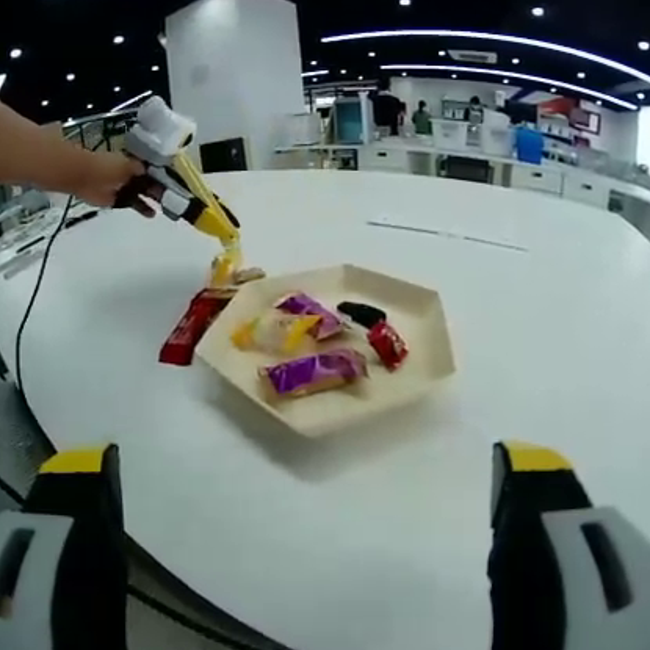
With the gripper opened to 3 inches, will the snack at pixel (276, 334) fit between the fingers?

Yep.

What is the distance between the camera and the pale hexagonal tray? Answer in inches.

12.4

I want to know how far the snack at pixel (276, 334) is from the purple-wrapped sweet at pixel (329, 370). Answer in inches.

2.6

